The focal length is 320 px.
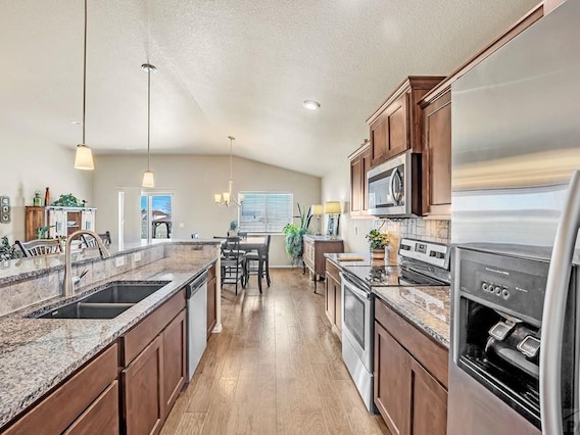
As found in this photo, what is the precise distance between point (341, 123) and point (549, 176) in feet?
11.1

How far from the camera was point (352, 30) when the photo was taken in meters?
2.14

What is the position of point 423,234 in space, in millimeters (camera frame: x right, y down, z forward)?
(1129, 144, 2816)

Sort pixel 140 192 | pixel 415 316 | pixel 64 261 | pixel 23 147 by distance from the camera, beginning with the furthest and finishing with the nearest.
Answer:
pixel 140 192 → pixel 23 147 → pixel 64 261 → pixel 415 316

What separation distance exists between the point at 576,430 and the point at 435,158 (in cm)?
161

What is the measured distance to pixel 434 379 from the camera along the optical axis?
1347 mm

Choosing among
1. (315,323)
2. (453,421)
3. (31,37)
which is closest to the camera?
(453,421)

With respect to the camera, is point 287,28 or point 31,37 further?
point 31,37

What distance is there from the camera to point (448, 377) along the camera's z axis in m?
1.12

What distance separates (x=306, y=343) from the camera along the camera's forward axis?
3.42 metres

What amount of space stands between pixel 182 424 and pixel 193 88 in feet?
11.7

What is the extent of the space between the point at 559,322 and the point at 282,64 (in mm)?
2751

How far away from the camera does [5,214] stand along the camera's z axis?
17.9 feet

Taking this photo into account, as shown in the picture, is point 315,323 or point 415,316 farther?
point 315,323

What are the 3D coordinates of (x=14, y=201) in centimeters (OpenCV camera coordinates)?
(-499, -29, 568)

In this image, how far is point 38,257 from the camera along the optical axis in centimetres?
220

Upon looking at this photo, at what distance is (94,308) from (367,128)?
3.25 meters

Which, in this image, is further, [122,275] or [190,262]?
[190,262]

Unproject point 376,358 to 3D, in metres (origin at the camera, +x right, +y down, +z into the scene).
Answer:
(0.54, 0.90, 2.08)

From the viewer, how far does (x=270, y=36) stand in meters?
2.45

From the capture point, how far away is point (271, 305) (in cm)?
482

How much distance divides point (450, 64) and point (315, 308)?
348cm

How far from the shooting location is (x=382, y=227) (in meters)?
3.83
